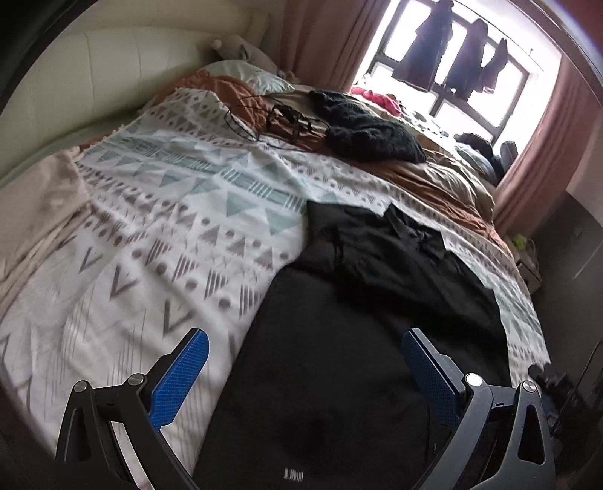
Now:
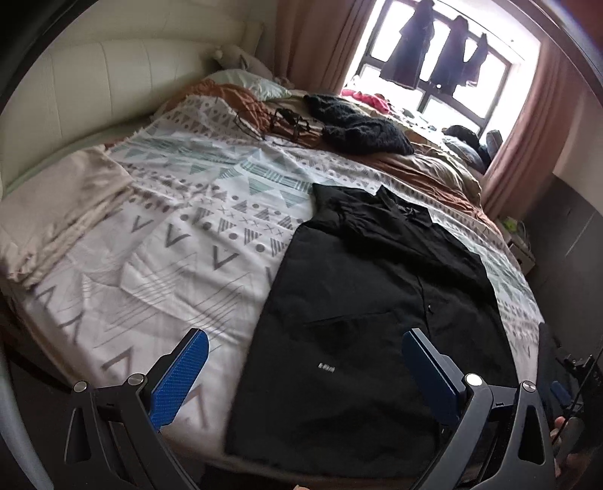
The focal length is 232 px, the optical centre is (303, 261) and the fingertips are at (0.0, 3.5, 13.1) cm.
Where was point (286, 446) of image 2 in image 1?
out of view
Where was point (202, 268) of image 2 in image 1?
[150, 333]
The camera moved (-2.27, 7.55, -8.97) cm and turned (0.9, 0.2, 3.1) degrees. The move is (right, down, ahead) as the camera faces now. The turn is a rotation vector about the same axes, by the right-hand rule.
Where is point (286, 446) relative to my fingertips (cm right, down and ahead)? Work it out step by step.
In image 1: out of view, so can't triangulate
Depth ≈ 13.8 cm
Right of the camera ≈ -1.3 cm
Down from the camera ≈ 14.5 cm
Offset = (right, down, depth) - fingertips = (-1.3, 14.5, 13.8) - (0.0, 3.5, 13.1) = (-1.3, 11.0, 0.7) cm
Is that point where the fingertips would close? no
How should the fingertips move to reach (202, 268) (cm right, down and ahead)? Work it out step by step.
In image 1: (150, 333)
Lens distortion: too large to triangulate
Depth ≈ 27.8 cm
Right of the camera ≈ -12.9 cm
Down from the camera ≈ 0.8 cm
Offset = (right, down, depth) - fingertips = (-12.9, 0.8, 27.8) - (0.0, 3.5, 13.1) = (-12.9, -2.7, 14.7) cm
Is that point where the fingertips would close? no
